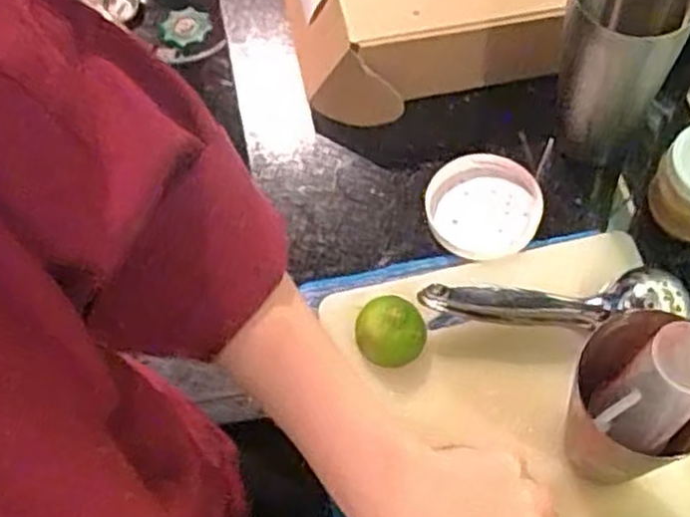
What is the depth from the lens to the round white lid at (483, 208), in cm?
62.4
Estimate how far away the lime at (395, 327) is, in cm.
55.2
